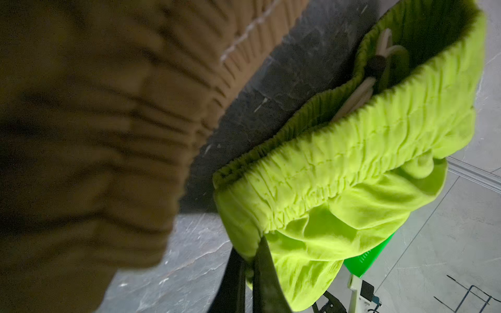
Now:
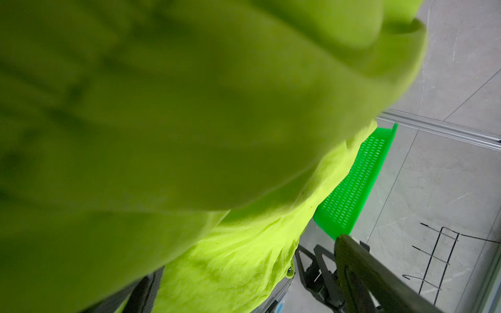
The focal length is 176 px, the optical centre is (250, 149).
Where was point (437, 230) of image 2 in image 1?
[465, 287]
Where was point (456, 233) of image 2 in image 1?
[488, 296]
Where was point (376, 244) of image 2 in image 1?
[393, 284]
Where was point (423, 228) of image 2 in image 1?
[449, 281]
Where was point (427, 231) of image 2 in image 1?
[454, 285]
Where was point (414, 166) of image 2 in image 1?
[449, 213]
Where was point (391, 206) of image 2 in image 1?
[415, 250]
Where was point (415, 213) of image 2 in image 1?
[442, 263]
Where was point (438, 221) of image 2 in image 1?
[468, 278]
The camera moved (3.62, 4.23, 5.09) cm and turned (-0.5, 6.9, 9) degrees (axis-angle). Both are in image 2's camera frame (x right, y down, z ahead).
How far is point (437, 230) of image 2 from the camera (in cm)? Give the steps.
Same point in image 1: (465, 287)
Lens distortion: small, but non-square pixels can throw off triangulation
Depth by eye: about 58.4 cm
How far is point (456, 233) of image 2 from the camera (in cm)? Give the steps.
Same point in image 1: (488, 296)
Lens distortion: small, but non-square pixels can throw off triangulation
Depth by eye: about 56.4 cm
